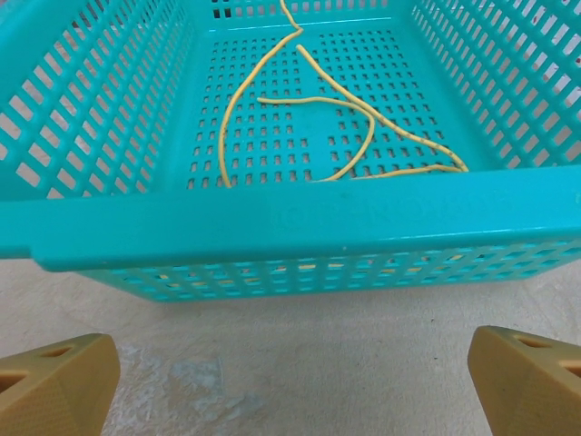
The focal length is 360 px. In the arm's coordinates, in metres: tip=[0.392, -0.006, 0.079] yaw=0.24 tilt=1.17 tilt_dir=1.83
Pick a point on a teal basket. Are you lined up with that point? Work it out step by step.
Teal basket: at (252, 236)
Where the gripper would land if lowered straight down: (289, 344)
Gap right in the image ≈ -0.005 m
Gap up in the image ≈ 0.005 m
Image right, in the arm's axes = (cos(yaw), sin(yaw)) = (cos(0.24), sin(0.24)) = (0.971, 0.238)
Image up, in the arm's axes = (-sin(yaw), cos(yaw)) = (-0.238, 0.971)
Move = gap right × image right + gap up × image up = -0.005 × (0.971, 0.238) + 0.005 × (-0.238, 0.971) = (-0.006, 0.004) m
New position = tip + move = (0.392, -0.006) + (-0.006, 0.004) = (0.386, -0.002) m
Distance to move = √((-0.006)² + 0.004²) = 0.007 m
Lined up (within 0.02 m)? 0.007 < 0.02, so yes
